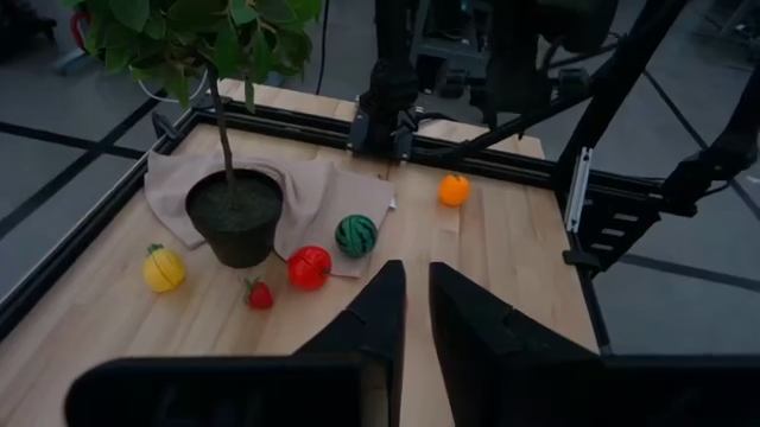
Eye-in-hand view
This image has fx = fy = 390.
In a selfie-style mirrored version of this photo, is the potted plant on the right side?
A) no
B) yes
B

Assuming identical actual sizes, which would cover fewer pixels: the red fruit @ (310, 265) or the potted plant?
A) the potted plant
B) the red fruit
B

Gust hitting the potted plant on its centre-facing side: would it move left or right in the photo?
A) left
B) right
A

